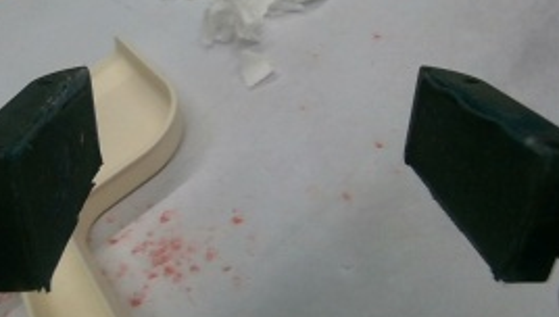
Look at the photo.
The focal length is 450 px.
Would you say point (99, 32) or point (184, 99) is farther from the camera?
point (99, 32)
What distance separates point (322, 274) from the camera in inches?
6.7
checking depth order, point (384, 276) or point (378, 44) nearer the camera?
point (384, 276)
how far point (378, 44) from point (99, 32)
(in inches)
7.2
